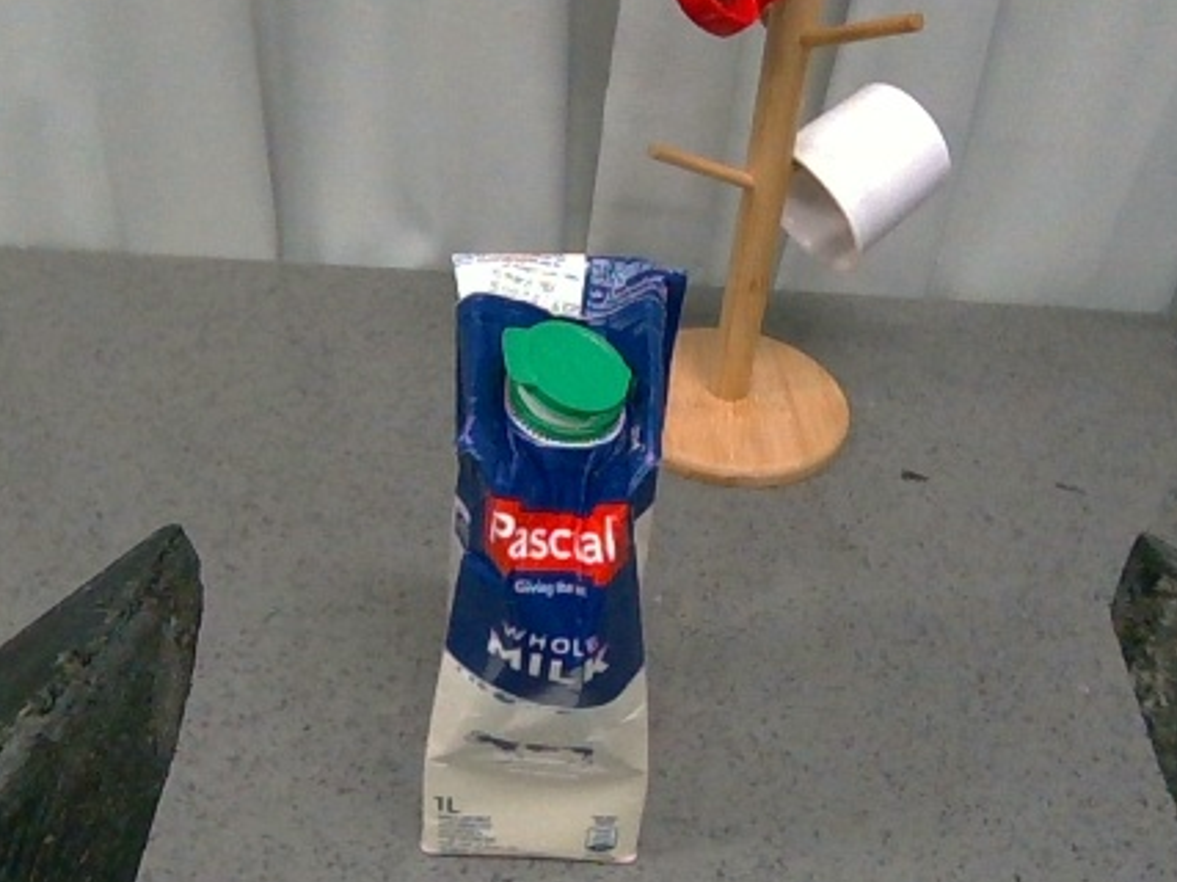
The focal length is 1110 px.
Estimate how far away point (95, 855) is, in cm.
8.1
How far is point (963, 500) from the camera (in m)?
0.552
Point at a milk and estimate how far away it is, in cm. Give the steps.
Location: (544, 604)
Edges: (456, 551), (640, 563)
Apparent size = sqrt((640 - 456)^2 + (563 - 551)^2) = 184 px
True size: about 4.9 cm
Distance from the camera = focal length * true size / apparent size = 1110 * 4.9 / 184 = 29.6 cm
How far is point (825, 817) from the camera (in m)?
0.398
